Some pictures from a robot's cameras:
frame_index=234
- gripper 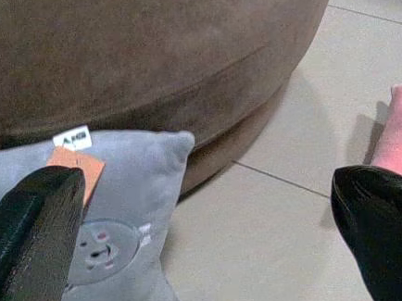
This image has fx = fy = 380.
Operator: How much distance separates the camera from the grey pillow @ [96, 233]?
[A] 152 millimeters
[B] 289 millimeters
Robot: B
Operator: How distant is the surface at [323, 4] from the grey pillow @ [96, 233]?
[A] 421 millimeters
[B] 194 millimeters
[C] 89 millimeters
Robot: A
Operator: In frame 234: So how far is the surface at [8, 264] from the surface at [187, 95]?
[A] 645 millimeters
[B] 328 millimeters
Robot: B
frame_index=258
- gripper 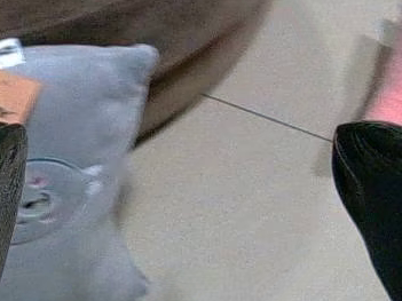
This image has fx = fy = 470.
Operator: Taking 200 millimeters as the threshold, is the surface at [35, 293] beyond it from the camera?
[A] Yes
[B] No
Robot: A
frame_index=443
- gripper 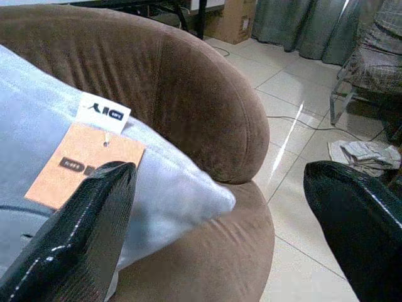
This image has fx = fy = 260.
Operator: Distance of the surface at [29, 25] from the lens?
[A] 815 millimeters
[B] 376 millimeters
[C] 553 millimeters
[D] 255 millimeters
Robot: C
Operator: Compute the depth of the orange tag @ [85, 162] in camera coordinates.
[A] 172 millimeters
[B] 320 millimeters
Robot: A
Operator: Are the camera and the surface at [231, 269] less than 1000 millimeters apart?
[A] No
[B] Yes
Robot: B
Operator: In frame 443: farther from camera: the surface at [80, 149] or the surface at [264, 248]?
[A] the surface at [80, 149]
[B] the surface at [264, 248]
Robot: B
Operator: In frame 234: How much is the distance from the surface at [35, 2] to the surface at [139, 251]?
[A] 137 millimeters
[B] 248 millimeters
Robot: B
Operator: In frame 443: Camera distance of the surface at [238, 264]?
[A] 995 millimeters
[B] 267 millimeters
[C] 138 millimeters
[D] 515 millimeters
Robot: D
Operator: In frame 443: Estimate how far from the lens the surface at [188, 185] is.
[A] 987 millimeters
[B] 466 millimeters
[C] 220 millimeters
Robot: C
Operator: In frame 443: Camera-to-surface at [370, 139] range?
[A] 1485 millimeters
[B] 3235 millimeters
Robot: A
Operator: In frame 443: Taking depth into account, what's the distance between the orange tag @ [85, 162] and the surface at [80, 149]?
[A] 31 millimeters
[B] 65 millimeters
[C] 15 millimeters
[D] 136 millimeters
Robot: C
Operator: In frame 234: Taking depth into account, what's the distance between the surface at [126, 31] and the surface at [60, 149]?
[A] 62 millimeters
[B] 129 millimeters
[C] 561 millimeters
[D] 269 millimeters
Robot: B
